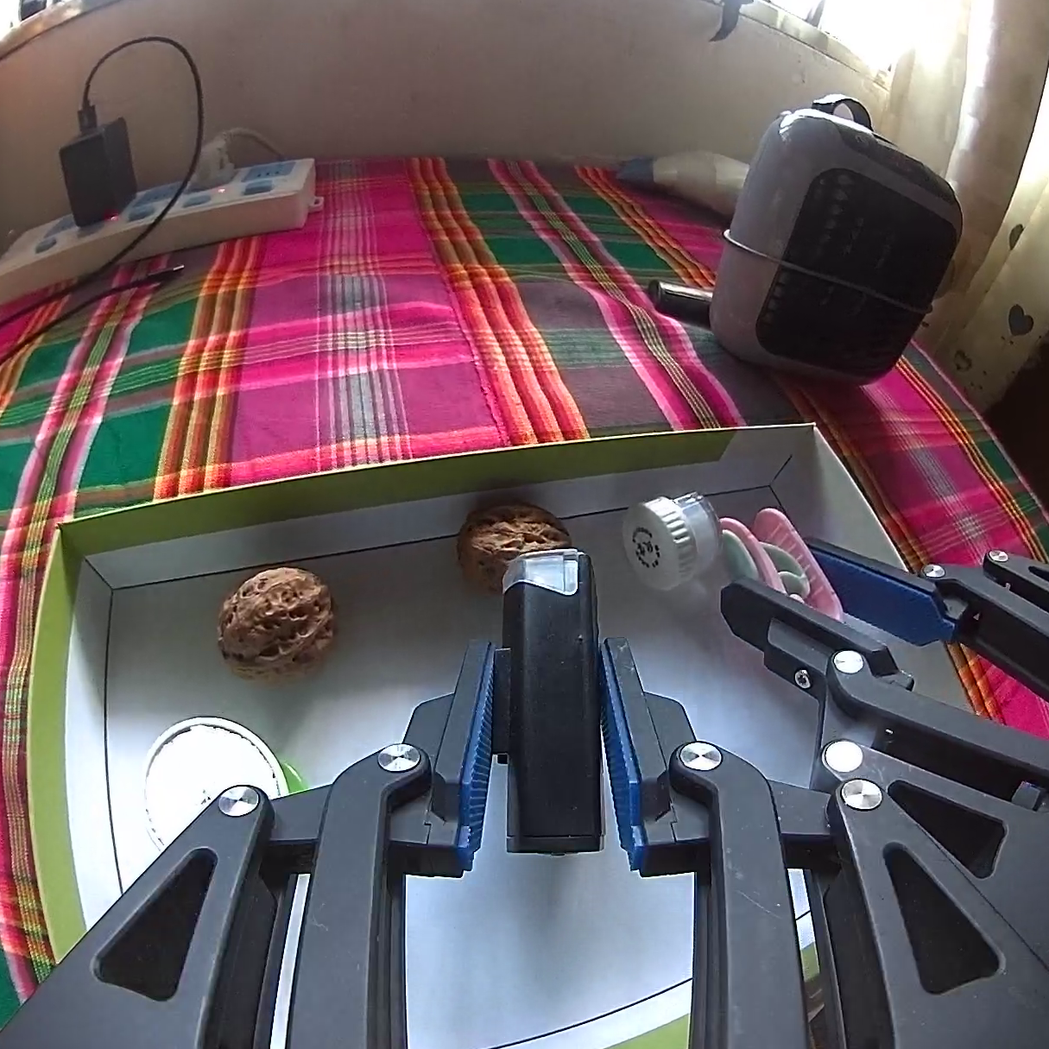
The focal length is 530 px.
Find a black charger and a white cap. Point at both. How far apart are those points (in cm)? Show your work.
Black charger: pixel (149, 225), depth ≈ 21.4 cm
White cap: pixel (667, 541), depth ≈ 14.3 cm
Offset across the image ≈ 32.4 cm
Depth offset = 21.4 − 14.3 = 7.1 cm
Distance = √(offset across the image² + depth offset²) = √(32.4² + 7.1²) = 33.2 cm
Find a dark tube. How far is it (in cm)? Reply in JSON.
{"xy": [680, 295], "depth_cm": 25.9}
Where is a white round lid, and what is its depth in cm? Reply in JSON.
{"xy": [209, 774], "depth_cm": 8.0}
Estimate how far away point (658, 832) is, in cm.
6.7
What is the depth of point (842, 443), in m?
0.224
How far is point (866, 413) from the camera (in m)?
0.250
